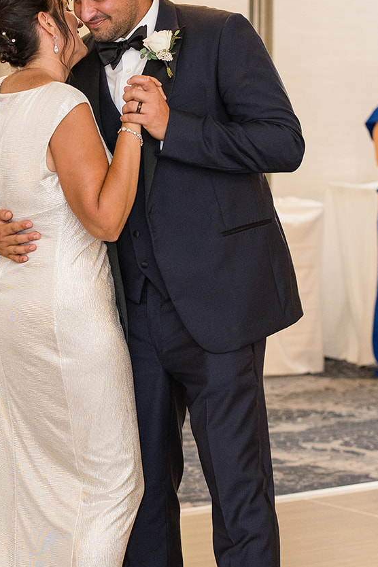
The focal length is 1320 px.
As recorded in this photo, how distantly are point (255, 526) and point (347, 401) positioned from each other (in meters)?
4.28

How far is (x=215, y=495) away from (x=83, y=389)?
1.14 feet

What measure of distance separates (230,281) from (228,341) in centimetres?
12

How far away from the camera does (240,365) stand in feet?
8.71

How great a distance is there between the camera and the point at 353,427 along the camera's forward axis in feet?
20.1

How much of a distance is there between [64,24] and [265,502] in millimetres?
1048

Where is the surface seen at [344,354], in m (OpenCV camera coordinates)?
(0.98, 0.45, 8.34)

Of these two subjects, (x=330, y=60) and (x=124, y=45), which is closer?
(x=124, y=45)

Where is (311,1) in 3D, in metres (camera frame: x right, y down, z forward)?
(0.78, -1.79, 8.42)

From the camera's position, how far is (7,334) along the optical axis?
2.65 meters

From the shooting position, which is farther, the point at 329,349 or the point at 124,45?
the point at 329,349

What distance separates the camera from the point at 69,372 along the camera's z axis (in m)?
2.62

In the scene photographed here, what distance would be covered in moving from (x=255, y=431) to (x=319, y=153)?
238 inches

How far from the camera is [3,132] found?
8.53ft

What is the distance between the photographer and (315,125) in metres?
8.53

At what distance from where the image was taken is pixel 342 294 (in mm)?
8367

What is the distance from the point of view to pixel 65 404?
2623mm

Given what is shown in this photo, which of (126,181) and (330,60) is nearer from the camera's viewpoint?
(126,181)

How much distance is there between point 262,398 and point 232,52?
2.31ft

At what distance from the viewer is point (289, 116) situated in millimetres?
2626

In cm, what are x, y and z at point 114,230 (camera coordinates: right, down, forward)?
(-14, -10, 253)
